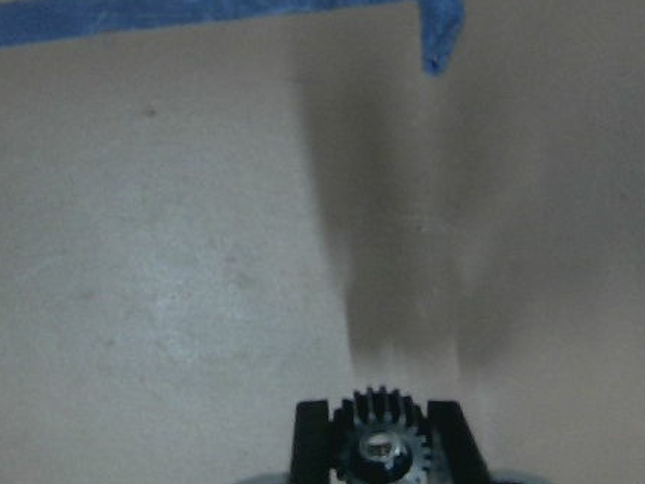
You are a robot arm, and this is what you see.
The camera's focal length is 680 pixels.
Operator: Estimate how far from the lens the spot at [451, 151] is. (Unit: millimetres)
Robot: approximately 159 mm
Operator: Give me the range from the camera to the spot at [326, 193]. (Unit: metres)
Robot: approximately 0.17 m
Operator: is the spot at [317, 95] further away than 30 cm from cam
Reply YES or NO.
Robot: NO
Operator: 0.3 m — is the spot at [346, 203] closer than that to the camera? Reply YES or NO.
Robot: YES
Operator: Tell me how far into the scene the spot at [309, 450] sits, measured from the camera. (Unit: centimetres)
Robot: approximately 14 cm
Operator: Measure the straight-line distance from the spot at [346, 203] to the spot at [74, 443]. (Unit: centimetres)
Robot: approximately 10 cm
